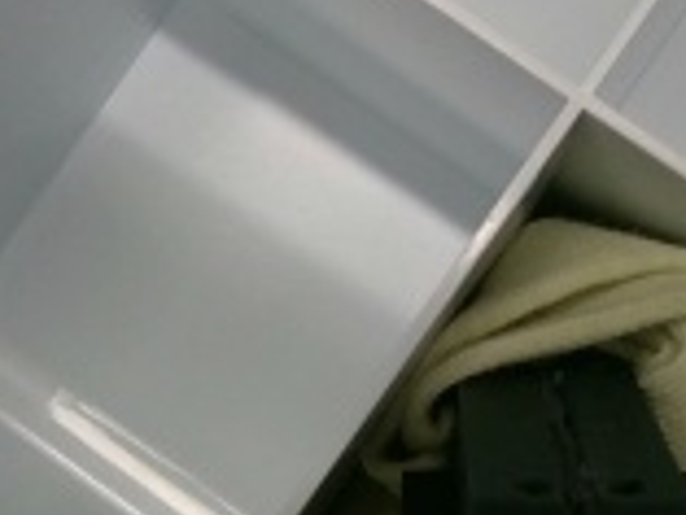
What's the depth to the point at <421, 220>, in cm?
From the viewpoint of this photo, the point at <421, 220> is 13.6 centimetres away.
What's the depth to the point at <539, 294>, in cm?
From the viewpoint of this photo, the point at <539, 294> is 8.3 centimetres away.
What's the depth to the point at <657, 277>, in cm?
From the viewpoint of this photo, the point at <657, 277> is 8.1 centimetres away.
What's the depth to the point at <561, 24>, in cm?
From the viewpoint of this photo, the point at <561, 24> is 13.6 centimetres away.
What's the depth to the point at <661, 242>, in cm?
From the viewpoint of this photo, the point at <661, 242> is 8.6 centimetres away.
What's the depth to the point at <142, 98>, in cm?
From the viewpoint of this photo, the point at <142, 98> is 14.4 centimetres away.
